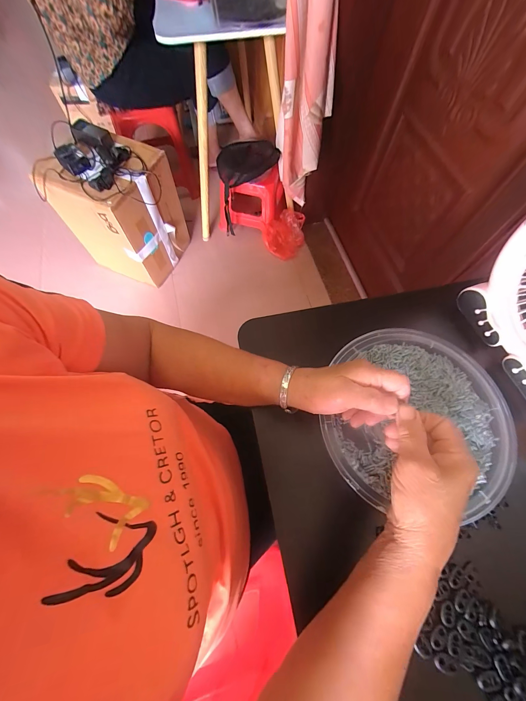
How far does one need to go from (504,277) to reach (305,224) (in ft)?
4.174

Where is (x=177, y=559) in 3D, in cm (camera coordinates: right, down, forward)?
(-6.6, 16.3, 21.5)

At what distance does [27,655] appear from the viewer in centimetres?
14.0

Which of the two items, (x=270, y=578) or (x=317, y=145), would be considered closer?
(x=270, y=578)

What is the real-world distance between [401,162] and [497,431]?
984 mm

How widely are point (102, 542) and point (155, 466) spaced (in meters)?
0.069

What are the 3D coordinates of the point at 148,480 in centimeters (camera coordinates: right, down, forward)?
(-9.6, 10.9, 23.2)

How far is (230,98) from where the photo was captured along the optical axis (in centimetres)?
141.2

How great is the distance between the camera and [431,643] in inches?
10.83

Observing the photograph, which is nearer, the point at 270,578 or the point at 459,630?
the point at 459,630

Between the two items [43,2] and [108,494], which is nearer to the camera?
[108,494]

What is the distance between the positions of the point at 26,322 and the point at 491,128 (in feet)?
3.202

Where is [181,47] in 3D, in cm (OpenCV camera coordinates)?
(-27.9, -103.3, 94.3)

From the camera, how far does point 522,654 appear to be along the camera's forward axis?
10.68 inches

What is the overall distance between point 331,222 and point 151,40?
1000mm

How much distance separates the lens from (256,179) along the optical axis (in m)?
1.182

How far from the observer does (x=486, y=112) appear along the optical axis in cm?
65.5

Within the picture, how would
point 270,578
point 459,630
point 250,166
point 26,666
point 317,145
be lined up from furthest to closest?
point 250,166 → point 317,145 → point 270,578 → point 459,630 → point 26,666

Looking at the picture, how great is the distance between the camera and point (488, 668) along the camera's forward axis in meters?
0.268

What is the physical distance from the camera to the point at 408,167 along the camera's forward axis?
3.064 ft

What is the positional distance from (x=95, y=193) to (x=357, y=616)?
3.957 feet

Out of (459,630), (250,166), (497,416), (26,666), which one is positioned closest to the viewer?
(26,666)

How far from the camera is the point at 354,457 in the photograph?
337 mm
